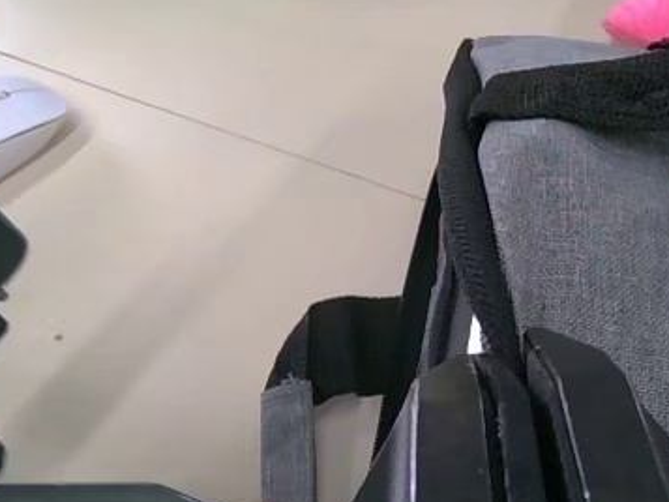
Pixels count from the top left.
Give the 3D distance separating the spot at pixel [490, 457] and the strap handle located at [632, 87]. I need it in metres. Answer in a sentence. The estimated distance from the strap handle located at [632, 87] to the spot at pixel [490, 457] is 0.100 m.
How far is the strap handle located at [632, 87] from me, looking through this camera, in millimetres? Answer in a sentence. The camera sees the strap handle located at [632, 87] at a depth of 139 mm.
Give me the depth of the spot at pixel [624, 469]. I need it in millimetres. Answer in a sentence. The range from the camera to the spot at pixel [624, 469] is 60 mm.
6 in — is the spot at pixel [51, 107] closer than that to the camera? No
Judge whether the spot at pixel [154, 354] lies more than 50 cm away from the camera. No
